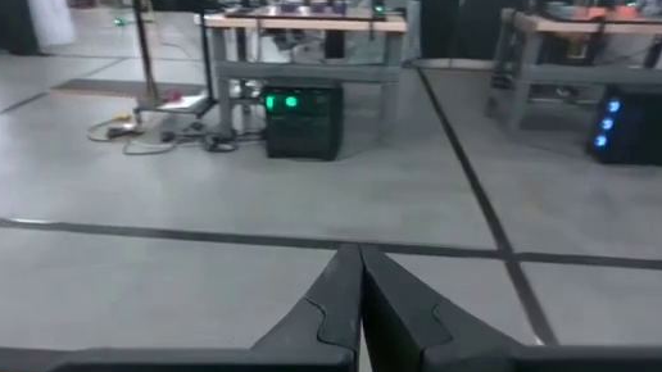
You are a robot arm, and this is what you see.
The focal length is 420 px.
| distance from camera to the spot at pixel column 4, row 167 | 2.52 meters |
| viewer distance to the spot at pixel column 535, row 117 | 3.48 meters |
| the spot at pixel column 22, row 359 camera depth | 1.34 meters |
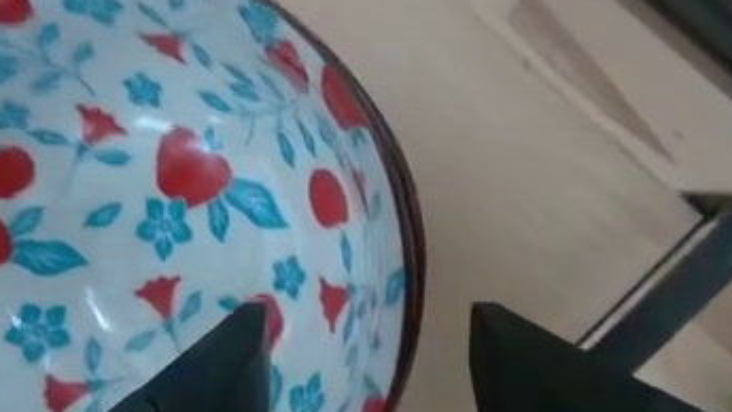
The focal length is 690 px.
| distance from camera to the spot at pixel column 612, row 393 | 0.08 meters |
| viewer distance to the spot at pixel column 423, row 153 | 0.20 meters |
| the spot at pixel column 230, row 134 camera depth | 0.16 meters |
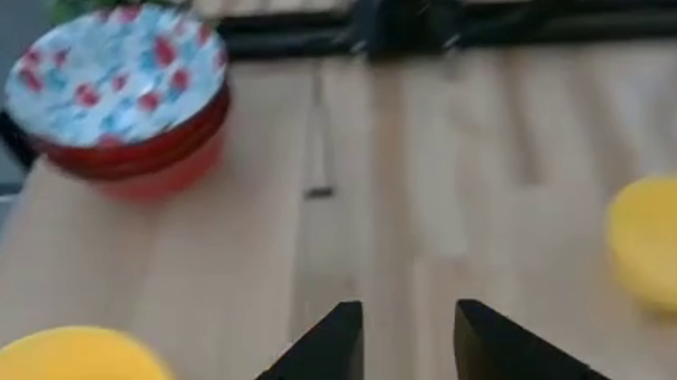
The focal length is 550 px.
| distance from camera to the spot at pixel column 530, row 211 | 0.51 meters |
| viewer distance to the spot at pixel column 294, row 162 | 0.37 meters |
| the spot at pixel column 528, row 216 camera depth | 0.50 meters |
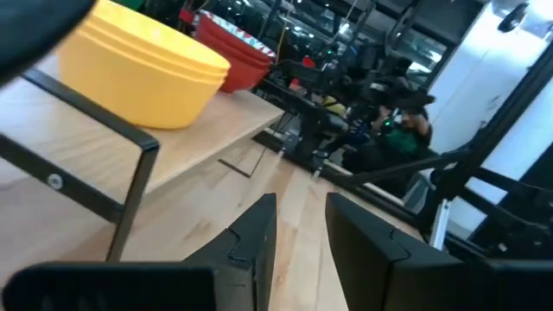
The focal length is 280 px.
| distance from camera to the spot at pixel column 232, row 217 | 0.41 meters |
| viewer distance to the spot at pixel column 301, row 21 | 3.17 meters |
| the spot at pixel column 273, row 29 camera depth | 3.27 meters |
